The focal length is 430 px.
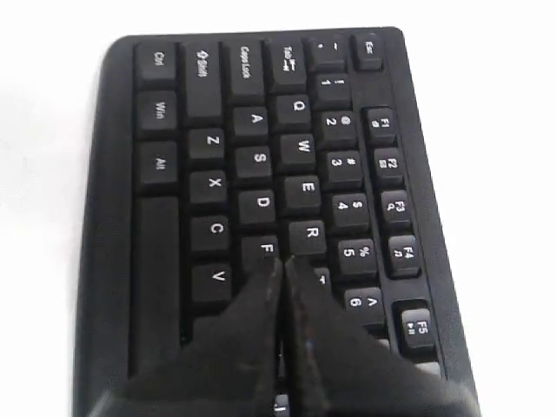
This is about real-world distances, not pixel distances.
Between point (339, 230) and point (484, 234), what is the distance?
0.241ft

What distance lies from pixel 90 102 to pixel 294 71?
3.67 inches

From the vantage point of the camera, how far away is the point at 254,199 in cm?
17.0

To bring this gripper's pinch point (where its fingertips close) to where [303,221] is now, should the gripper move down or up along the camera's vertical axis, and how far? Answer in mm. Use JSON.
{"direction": "up", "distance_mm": 22}

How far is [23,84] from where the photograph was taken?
19.5 centimetres

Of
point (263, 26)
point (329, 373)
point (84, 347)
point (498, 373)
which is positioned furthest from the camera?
point (263, 26)

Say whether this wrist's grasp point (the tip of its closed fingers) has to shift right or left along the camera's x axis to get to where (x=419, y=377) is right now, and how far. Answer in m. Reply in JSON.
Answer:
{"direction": "right", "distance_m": 0.018}

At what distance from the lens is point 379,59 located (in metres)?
0.195

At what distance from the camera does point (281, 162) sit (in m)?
0.176

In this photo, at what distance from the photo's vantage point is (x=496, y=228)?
0.197 metres

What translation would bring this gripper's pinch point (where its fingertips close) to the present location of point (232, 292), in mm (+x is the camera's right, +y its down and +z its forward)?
(-18, 4, 40)

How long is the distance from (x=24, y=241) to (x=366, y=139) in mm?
147

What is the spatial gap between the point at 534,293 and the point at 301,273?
0.140 m

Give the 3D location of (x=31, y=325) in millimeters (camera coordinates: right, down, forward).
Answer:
(-95, 51, 167)

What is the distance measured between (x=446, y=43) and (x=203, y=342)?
0.678 ft

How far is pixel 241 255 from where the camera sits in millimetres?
164

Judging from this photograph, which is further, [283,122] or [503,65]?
[503,65]

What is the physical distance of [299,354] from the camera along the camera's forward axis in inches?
2.76

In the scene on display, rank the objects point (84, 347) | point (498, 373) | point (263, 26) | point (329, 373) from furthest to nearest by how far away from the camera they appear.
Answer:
point (263, 26) → point (498, 373) → point (84, 347) → point (329, 373)

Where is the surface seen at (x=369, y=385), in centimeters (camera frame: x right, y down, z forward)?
(1.2, 2.6, 5.7)

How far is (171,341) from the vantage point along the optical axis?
0.501 feet

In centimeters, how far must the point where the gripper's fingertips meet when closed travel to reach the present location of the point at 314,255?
4.9

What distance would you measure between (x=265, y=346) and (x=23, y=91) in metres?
0.181

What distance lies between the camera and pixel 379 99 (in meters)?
0.192

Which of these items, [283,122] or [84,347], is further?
[283,122]

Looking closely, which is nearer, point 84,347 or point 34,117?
point 84,347

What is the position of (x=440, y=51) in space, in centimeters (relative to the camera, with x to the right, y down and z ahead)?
(8.4, -7.2, 22.1)
